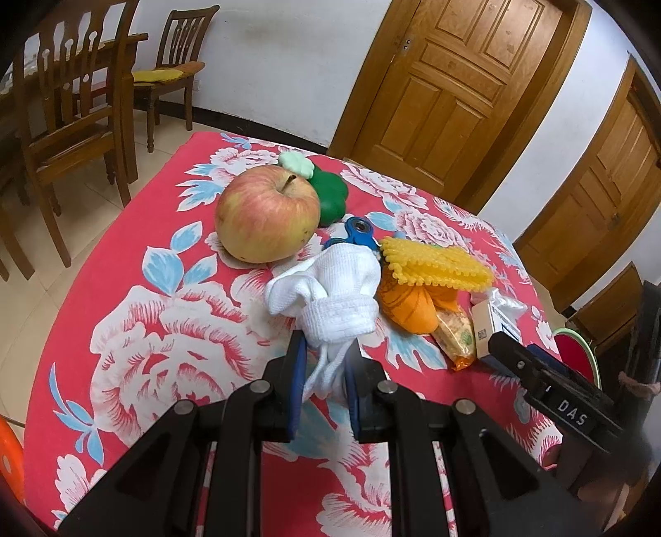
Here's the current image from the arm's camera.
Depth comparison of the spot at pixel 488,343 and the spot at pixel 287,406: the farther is the spot at pixel 488,343.
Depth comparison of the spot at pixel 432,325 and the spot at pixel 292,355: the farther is the spot at pixel 432,325.
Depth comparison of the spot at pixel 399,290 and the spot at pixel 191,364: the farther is the spot at pixel 399,290.
